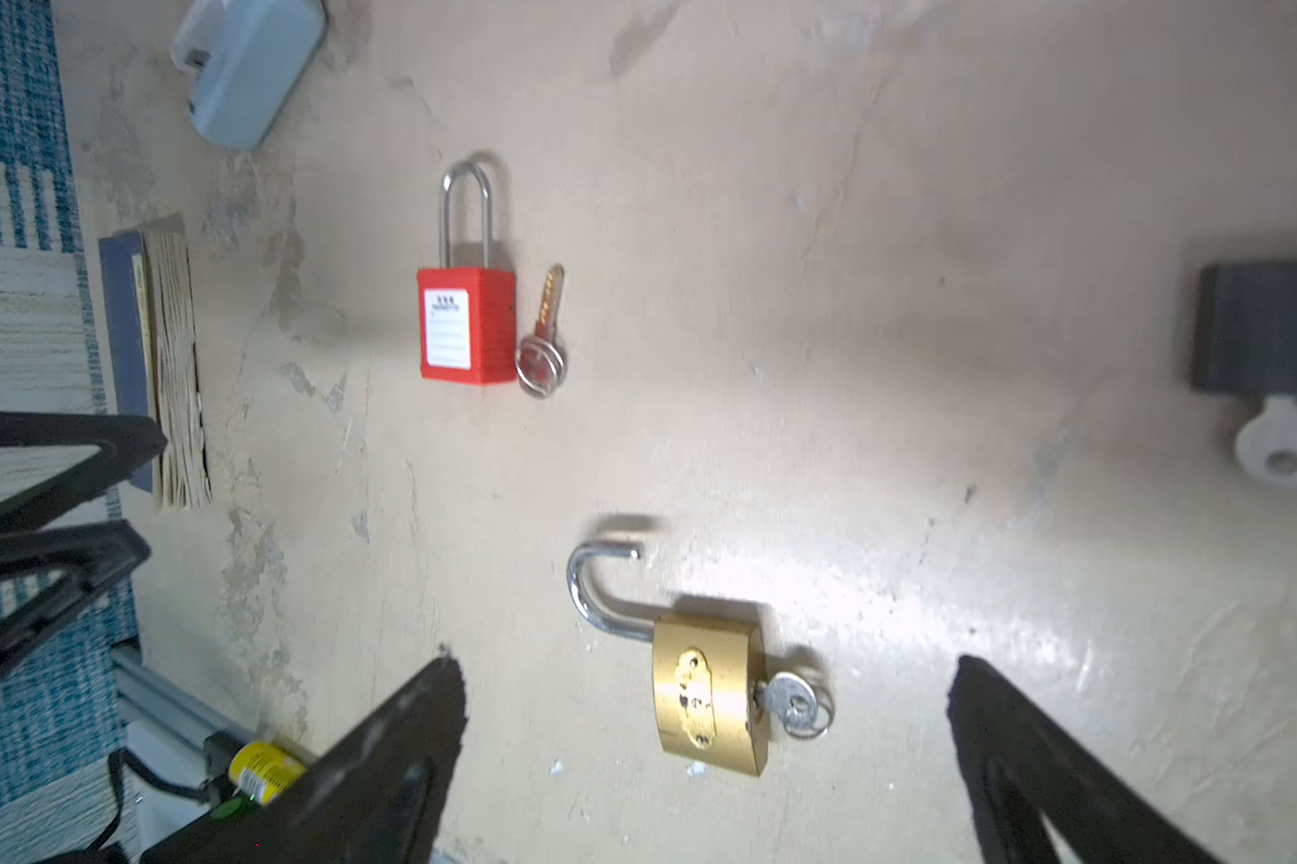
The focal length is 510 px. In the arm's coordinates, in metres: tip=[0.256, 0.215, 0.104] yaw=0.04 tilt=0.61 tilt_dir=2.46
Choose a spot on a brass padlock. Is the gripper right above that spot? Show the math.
Brass padlock: pixel (718, 698)
Spot straight below the gripper: (824, 540)
Error right in the image ≈ -0.033 m
Error up in the image ≈ -0.054 m
Image right, in the arm's axes = (cos(yaw), sin(yaw)) = (cos(0.04), sin(0.04)) = (0.999, 0.040)
Image up, in the arm's axes = (-sin(yaw), cos(yaw)) = (-0.040, 0.999)
Move = error right × image right + error up × image up = -0.033 × (0.999, 0.040) + (-0.054) × (-0.040, 0.999) = (-0.031, -0.055) m
Target = tip + move = (0.256, 0.215) + (-0.031, -0.055) = (0.225, 0.160) m
Distance to move = √((-0.031)² + (-0.055)²) = 0.063 m
Lined up (within 0.02 m)? 0.063 ≥ 0.02, so no
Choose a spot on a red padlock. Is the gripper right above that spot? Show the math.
Red padlock: pixel (465, 296)
Spot straight below the gripper: (824, 540)
Error right in the image ≈ -0.142 m
Error up in the image ≈ 0.082 m
Image right, in the arm's axes = (cos(yaw), sin(yaw)) = (cos(0.04), sin(0.04)) = (0.999, 0.040)
Image up, in the arm's axes = (-sin(yaw), cos(yaw)) = (-0.040, 0.999)
Move = error right × image right + error up × image up = -0.142 × (0.999, 0.040) + 0.082 × (-0.040, 0.999) = (-0.145, 0.076) m
Target = tip + move = (0.256, 0.215) + (-0.145, 0.076) = (0.111, 0.291) m
Distance to move = √((-0.145)² + 0.076²) = 0.164 m
Lined up (within 0.02 m)? 0.164 ≥ 0.02, so no
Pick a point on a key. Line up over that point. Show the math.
Key: pixel (541, 359)
Spot straight below the gripper: (824, 540)
Error right in the image ≈ -0.119 m
Error up in the image ≈ 0.057 m
Image right, in the arm's axes = (cos(yaw), sin(yaw)) = (cos(0.04), sin(0.04)) = (0.999, 0.040)
Image up, in the arm's axes = (-sin(yaw), cos(yaw)) = (-0.040, 0.999)
Move = error right × image right + error up × image up = -0.119 × (0.999, 0.040) + 0.057 × (-0.040, 0.999) = (-0.121, 0.052) m
Target = tip + move = (0.256, 0.215) + (-0.121, 0.052) = (0.135, 0.267) m
Distance to move = √((-0.121)² + 0.052²) = 0.132 m
Lined up to begin with (within 0.02 m)? 0.132 ≥ 0.02, so no
